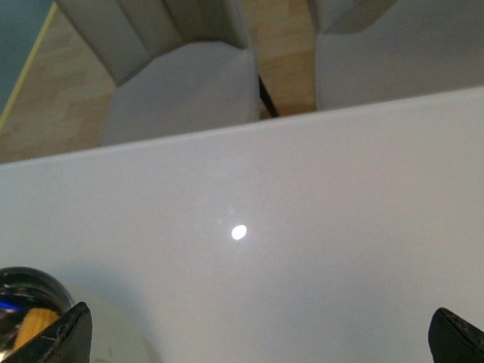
Lining my fingers up with the pot at pixel (0, 314) takes a sideways move of 25.6 cm to the left.
